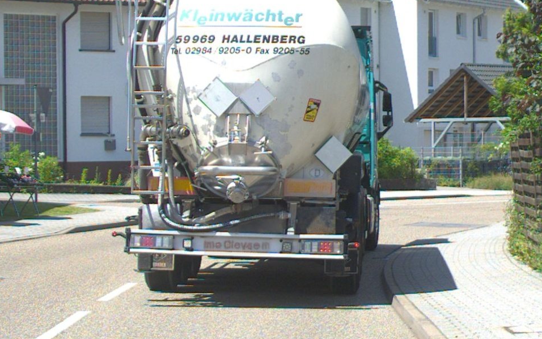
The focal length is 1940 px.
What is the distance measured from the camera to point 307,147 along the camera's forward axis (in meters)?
20.3

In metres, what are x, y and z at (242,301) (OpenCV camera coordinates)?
(-0.31, 1.46, 21.52)

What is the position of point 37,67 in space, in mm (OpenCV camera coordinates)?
(-7538, -3263, 62985)

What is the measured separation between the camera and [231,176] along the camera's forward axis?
65.0 feet

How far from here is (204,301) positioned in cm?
2147

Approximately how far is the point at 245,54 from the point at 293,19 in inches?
24.6

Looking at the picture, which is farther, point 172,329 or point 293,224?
point 293,224

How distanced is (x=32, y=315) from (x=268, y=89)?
330 centimetres

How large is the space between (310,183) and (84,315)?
115 inches

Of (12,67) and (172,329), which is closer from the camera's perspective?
(172,329)

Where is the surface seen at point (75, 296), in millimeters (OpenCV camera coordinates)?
(-2186, 1414, 21750)

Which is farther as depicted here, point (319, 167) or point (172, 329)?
point (319, 167)

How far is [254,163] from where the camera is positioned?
20020 millimetres

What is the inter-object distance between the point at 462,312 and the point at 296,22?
364 cm

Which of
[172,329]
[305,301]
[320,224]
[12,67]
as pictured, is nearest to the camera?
[172,329]

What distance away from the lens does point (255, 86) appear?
1999 centimetres

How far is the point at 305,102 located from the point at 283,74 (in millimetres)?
385

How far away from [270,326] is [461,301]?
8.76ft

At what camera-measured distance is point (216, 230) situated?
19995mm

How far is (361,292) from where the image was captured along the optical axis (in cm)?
2231

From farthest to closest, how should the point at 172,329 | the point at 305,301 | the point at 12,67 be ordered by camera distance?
the point at 12,67, the point at 305,301, the point at 172,329

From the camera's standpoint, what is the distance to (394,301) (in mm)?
21921

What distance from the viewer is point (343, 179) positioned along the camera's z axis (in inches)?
818
